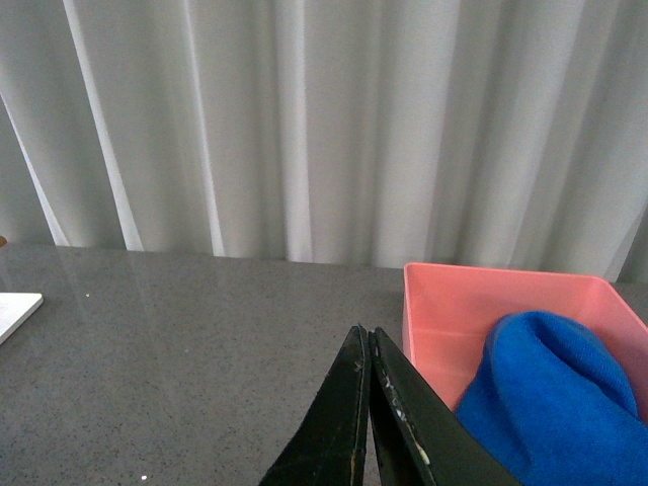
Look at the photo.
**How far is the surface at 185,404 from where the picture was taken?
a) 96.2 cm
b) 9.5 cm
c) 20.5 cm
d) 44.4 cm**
d

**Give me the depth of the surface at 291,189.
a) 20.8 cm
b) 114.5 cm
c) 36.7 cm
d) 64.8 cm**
d

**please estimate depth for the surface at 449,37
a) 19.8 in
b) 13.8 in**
a

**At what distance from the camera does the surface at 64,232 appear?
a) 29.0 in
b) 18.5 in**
a

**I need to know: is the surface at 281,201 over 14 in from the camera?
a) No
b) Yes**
b

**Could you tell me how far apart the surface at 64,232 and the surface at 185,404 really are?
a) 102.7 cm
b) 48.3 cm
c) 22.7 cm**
b

